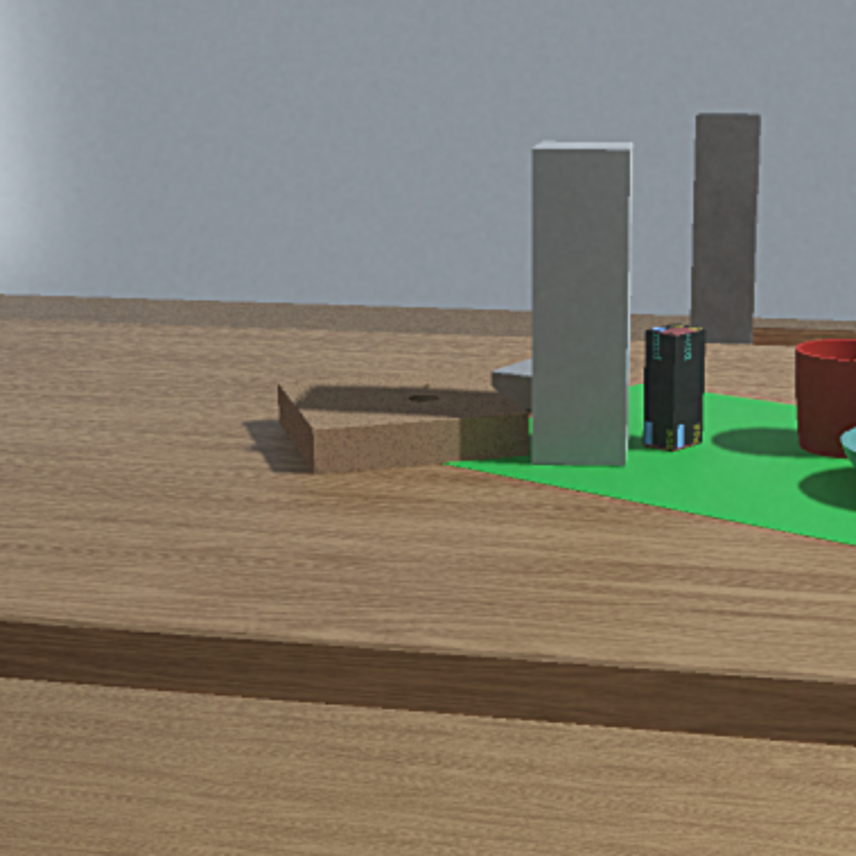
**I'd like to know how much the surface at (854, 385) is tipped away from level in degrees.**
About 87 deg

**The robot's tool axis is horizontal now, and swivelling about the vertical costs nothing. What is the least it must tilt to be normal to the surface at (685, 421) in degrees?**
About 0 deg

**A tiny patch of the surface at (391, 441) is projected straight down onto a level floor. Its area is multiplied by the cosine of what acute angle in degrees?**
About 90 deg

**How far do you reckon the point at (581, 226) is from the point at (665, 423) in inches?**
About 5.4 inches

